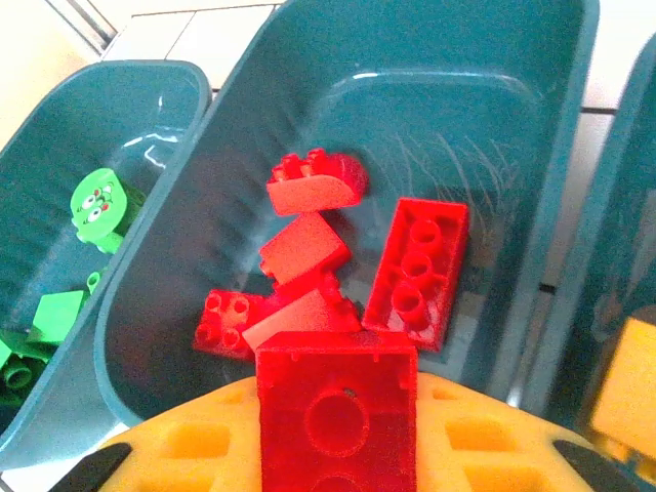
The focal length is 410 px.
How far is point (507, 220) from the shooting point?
0.191m

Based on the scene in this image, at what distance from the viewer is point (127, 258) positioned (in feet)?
0.598

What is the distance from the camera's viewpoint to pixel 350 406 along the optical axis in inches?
2.83

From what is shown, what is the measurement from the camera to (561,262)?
17.6 cm

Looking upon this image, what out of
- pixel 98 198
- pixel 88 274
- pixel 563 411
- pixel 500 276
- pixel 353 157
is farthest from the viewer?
pixel 88 274

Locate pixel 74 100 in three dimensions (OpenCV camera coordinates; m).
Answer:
(-0.182, -0.108, 0.288)

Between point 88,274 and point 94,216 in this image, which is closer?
point 94,216

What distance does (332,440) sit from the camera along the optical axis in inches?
2.82

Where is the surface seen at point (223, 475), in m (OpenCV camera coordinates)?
(-0.015, 0.032, 0.057)

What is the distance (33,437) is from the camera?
173mm

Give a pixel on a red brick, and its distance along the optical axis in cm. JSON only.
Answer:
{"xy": [335, 410], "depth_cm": 7.2}

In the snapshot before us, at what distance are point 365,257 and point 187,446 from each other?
0.149m

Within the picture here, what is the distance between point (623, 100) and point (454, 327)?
104mm

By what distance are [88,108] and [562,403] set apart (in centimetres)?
34.1

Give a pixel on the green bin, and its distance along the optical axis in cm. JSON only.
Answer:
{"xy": [63, 133], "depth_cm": 29.4}

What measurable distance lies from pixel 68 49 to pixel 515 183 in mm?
519

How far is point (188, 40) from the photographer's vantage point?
377mm

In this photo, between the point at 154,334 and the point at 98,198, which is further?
the point at 98,198

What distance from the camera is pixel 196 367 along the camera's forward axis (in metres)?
0.204

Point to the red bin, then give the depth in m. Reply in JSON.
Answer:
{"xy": [461, 103], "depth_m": 0.229}
